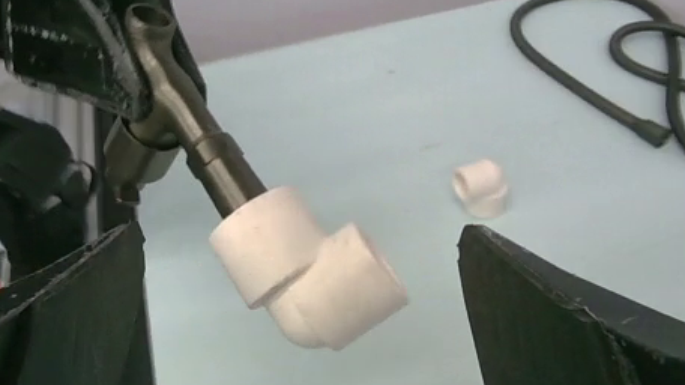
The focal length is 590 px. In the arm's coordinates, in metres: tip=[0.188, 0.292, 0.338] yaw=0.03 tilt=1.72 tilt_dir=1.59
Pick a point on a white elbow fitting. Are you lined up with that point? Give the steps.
White elbow fitting: at (326, 287)
Spot straight below the gripper: below the picture
Gap right in the picture ≈ 0.005 m
Gap up in the picture ≈ 0.015 m
Picture right, in the arm's axes = (cos(yaw), sin(yaw)) = (cos(0.03), sin(0.03)) = (1.000, 0.030)
Picture up, in the arm's axes = (-sin(yaw), cos(yaw)) = (-0.030, 1.000)
Move = gap right × picture right + gap up × picture up = 0.005 × (1.000, 0.030) + 0.015 × (-0.030, 1.000) = (0.005, 0.015) m
Goal = tip + move = (0.188, 0.292) + (0.005, 0.015) = (0.193, 0.307) m
Length of the move = √(0.005² + 0.015²) = 0.016 m
Lined up (within 0.02 m)? 0.016 < 0.02, so yes
